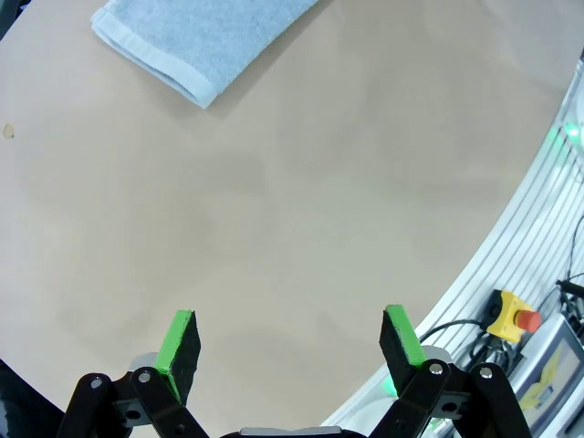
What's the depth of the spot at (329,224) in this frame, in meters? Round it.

approximately 0.32 m

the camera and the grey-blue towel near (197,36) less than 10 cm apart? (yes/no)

no

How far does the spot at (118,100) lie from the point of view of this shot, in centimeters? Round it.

approximately 27 cm

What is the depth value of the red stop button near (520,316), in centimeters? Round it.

approximately 47 cm

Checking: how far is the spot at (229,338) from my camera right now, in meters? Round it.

approximately 0.32 m

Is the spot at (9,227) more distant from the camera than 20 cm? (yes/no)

yes

